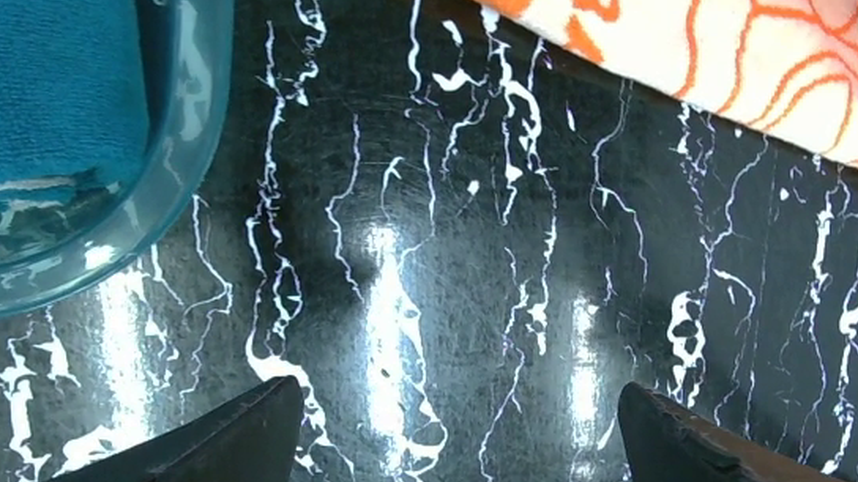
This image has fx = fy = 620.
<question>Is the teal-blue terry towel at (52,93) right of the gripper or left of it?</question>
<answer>Left.</answer>
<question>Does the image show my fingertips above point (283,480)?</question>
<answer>Yes.</answer>
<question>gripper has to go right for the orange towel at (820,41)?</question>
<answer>Yes.</answer>
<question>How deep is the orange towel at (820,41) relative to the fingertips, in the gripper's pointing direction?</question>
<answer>236 millimeters.</answer>
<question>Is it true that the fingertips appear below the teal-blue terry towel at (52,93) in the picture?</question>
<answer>Yes.</answer>
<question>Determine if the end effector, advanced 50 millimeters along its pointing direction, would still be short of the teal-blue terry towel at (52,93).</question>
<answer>Yes.</answer>
